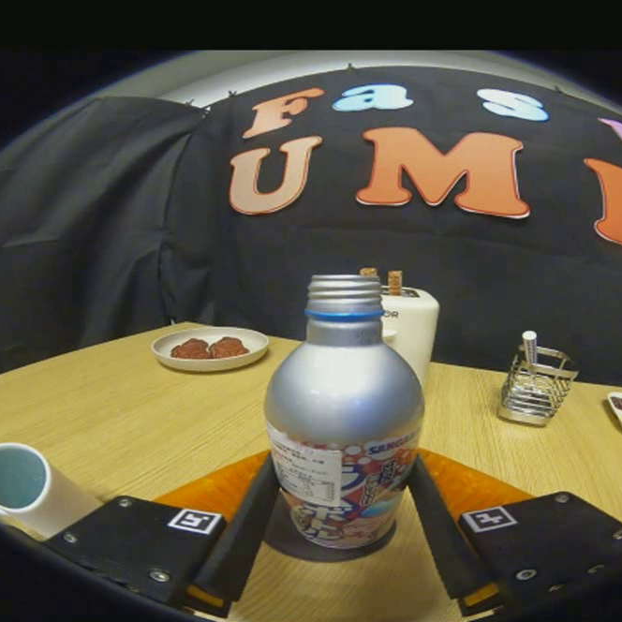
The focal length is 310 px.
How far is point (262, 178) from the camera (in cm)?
72.7
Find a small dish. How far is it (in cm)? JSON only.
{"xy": [212, 333], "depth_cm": 61.2}
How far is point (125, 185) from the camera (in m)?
0.61
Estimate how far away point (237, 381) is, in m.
0.45
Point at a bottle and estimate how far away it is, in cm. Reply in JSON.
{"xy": [346, 390], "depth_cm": 10.0}
